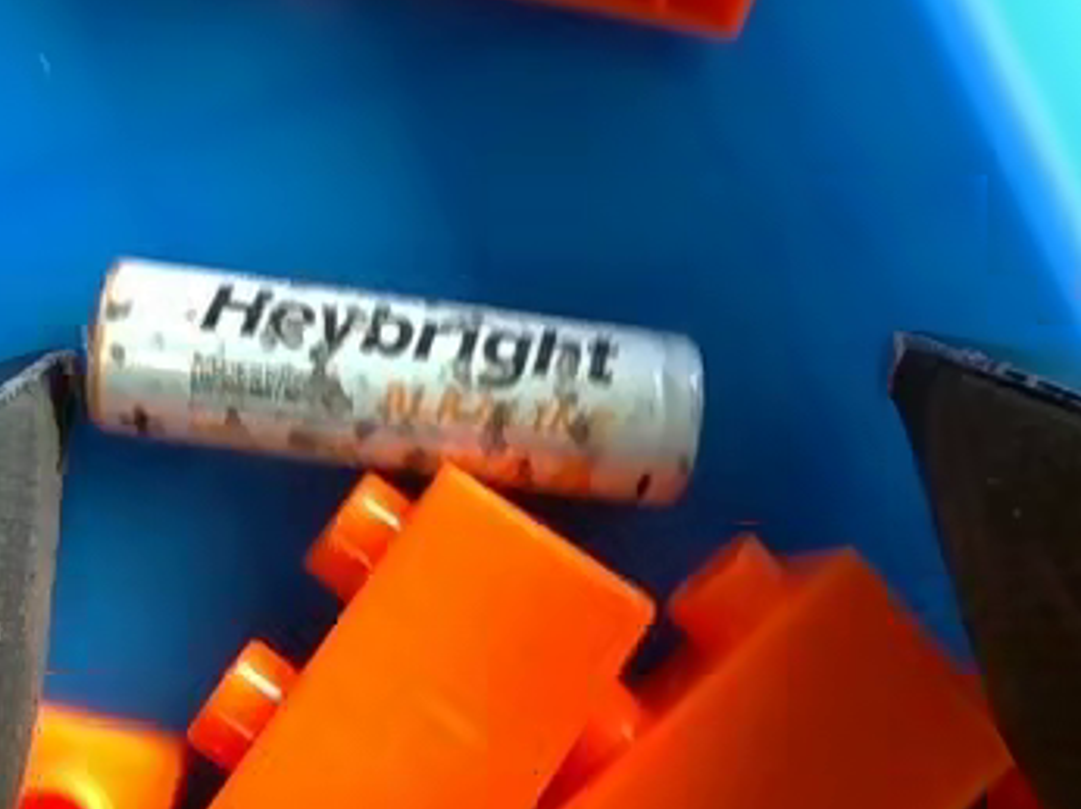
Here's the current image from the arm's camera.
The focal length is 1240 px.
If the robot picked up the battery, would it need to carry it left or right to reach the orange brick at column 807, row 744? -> right
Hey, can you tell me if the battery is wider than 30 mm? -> no
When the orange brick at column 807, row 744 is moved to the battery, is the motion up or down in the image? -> up
